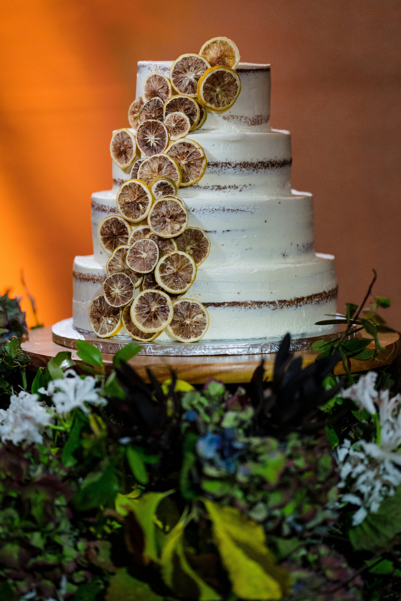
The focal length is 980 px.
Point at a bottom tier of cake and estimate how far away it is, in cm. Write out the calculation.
Position in the image: (239, 297)
Edge pixels: (74, 295), (334, 298)
Size in the image = sqrt((334 - 74)**2 + (298 - 295)**2) = 260 px
Real size ~ 30.0 cm
Distance = focal length * real size / size in the image = 980 * 30.0 / 260 = 113.1 cm
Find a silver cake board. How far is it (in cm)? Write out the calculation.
Position in the image: (191, 348)
Edge pixels: (54, 341), (335, 336)
Size in the image = sqrt((335 - 54)**2 + (341 - 336)**2) = 281 px
Real size ~ 31.5 cm
Distance = focal length * real size / size in the image = 980 * 31.5 / 281 = 109.9 cm
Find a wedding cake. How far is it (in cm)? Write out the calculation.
Position in the image: (236, 226)
Edge pixels: (169, 60), (253, 337)
Size in the image = sqrt((253 - 169)**2 + (337 - 60)**2) = 289 px
Real size ~ 33.7 cm
Distance = focal length * real size / size in the image = 980 * 33.7 / 289 = 114.3 cm
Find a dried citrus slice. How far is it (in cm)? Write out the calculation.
Position in the image: (188, 160)
Edge pixels: (179, 139), (197, 181)
Size in the image = sqrt((197 - 179)**2 + (181 - 139)**2) = 46 px
Real size ~ 5.2 cm
Distance = focal length * real size / size in the image = 980 * 5.2 / 46 = 110.8 cm
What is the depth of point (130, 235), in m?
1.122
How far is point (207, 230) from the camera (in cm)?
111.8
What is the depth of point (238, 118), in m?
1.160
